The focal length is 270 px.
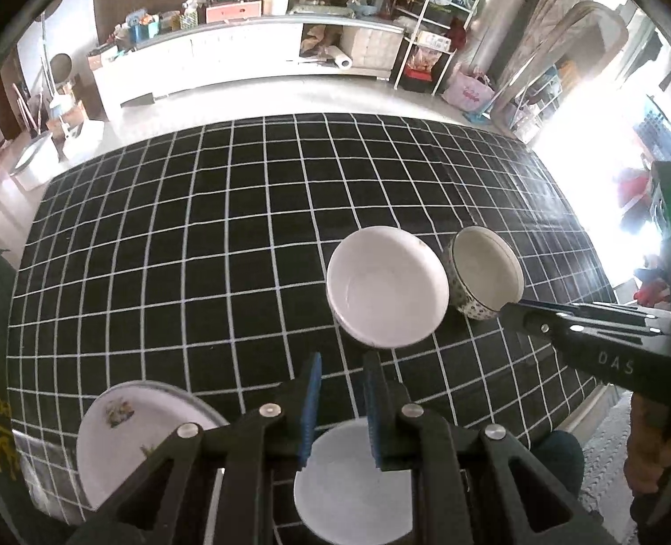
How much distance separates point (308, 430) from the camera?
72 mm

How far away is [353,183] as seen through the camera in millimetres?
357

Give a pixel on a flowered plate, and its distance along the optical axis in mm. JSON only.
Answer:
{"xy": [133, 438], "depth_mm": 160}

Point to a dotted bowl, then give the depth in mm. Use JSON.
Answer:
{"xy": [484, 272], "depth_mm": 286}

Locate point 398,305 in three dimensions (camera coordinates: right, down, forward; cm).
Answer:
(6.2, 3.2, 26.2)

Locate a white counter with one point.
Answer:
(248, 56)

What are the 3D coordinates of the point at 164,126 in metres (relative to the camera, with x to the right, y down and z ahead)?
(-0.820, -0.712, 0.981)

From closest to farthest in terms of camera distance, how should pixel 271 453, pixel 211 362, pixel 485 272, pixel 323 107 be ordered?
pixel 271 453 < pixel 211 362 < pixel 485 272 < pixel 323 107

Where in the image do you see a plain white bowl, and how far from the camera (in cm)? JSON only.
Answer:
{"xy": [387, 286], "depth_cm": 27.4}

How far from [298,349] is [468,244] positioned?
0.720 feet

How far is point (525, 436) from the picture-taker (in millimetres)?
234

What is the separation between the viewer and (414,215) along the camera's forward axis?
1.150 ft

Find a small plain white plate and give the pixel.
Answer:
(351, 482)

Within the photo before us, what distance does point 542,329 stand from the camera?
0.401 feet

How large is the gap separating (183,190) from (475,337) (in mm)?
415

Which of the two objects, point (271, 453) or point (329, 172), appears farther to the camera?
point (329, 172)

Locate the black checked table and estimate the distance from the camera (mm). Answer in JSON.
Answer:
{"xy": [204, 256], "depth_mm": 278}

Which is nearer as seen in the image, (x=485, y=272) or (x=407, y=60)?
(x=485, y=272)

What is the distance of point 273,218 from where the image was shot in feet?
1.02

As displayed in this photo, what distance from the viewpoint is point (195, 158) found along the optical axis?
0.34m

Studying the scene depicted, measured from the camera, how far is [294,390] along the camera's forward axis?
9.0cm

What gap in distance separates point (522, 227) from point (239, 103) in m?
1.31

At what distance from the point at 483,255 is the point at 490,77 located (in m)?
1.93
